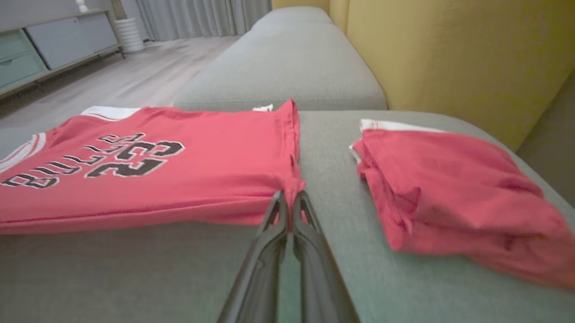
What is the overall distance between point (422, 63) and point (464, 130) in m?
0.185

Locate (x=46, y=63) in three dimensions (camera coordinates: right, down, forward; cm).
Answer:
(-194.0, -93.1, 165.4)

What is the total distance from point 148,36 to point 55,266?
422.1cm

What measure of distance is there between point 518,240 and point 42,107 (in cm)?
245.5

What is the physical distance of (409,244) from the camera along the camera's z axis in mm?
151

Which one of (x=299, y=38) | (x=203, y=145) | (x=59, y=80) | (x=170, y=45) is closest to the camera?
(x=203, y=145)

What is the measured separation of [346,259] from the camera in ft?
0.551

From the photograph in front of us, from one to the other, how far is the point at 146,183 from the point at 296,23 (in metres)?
1.266

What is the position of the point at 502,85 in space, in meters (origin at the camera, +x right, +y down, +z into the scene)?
(0.412, -0.181, 0.406)

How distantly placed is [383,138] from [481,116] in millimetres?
389

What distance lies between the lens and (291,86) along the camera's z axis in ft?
1.716

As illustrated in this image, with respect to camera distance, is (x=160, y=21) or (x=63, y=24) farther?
(x=160, y=21)

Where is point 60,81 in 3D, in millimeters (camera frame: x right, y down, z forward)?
(-2125, -916, 1958)

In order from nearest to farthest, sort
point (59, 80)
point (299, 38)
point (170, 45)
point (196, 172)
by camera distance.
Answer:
point (196, 172) < point (299, 38) < point (59, 80) < point (170, 45)

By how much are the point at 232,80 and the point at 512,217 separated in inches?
22.82

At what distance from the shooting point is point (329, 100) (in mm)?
502

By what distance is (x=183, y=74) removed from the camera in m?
1.837

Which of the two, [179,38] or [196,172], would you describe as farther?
[179,38]

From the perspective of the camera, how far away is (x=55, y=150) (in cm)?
26.6

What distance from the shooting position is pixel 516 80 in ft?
1.301

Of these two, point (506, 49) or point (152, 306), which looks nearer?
point (152, 306)

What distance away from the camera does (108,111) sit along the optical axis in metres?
0.349

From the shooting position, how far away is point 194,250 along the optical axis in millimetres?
175
